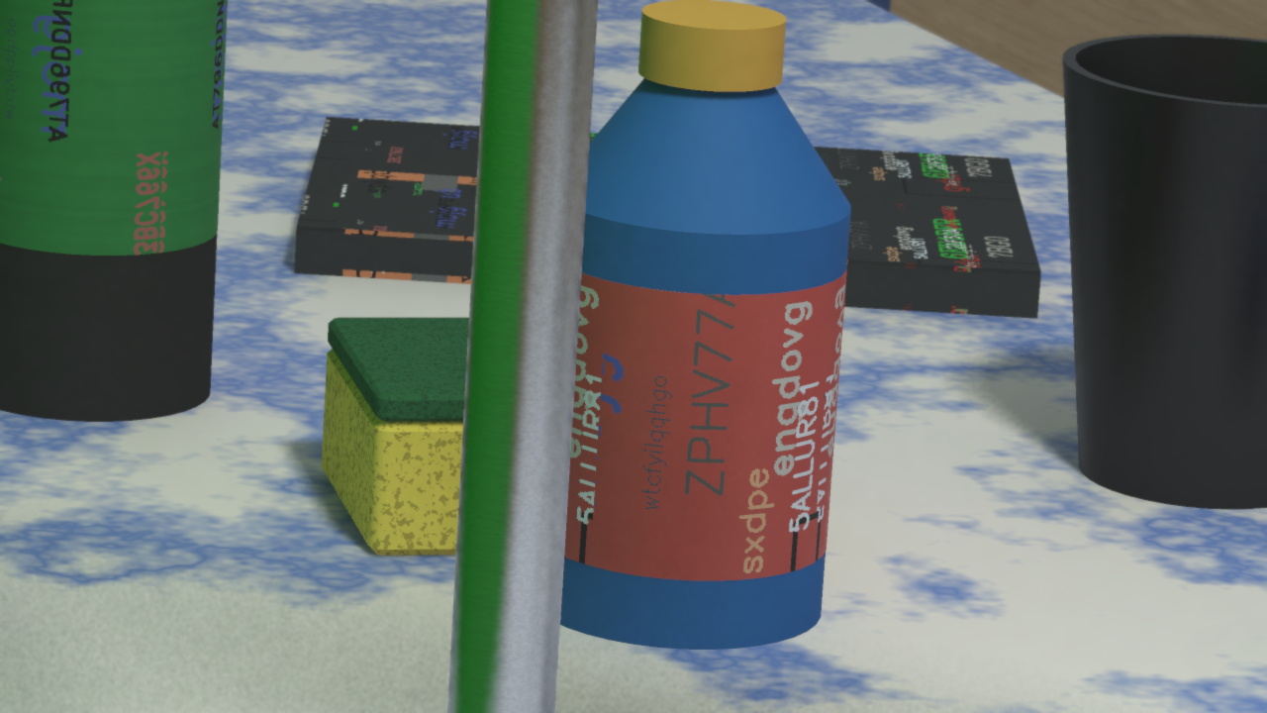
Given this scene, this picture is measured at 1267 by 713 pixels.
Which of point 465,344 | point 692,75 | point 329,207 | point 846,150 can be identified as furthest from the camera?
point 846,150

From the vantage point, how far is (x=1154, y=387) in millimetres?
1241

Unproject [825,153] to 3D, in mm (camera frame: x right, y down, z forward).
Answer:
(54, -57, 1525)

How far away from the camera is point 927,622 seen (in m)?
1.152

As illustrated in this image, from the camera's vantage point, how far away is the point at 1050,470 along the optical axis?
1.271 m

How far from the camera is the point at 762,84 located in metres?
1.114

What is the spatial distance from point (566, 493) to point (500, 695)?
0.035 metres

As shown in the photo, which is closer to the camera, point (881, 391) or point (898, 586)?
point (898, 586)

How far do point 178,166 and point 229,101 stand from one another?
0.348m

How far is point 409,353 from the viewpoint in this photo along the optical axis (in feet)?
3.928

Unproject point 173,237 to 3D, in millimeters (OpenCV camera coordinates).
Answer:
(-107, -28, 1258)

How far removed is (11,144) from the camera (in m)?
1.248

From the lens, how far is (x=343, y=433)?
1.202 m

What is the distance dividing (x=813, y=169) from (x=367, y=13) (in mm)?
636

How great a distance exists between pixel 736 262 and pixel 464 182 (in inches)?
14.51

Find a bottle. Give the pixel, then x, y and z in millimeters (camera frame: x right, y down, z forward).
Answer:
[705,348], at (15, -2, 1107)

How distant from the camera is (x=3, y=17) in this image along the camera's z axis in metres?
1.243

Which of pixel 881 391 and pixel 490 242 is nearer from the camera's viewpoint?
pixel 490 242
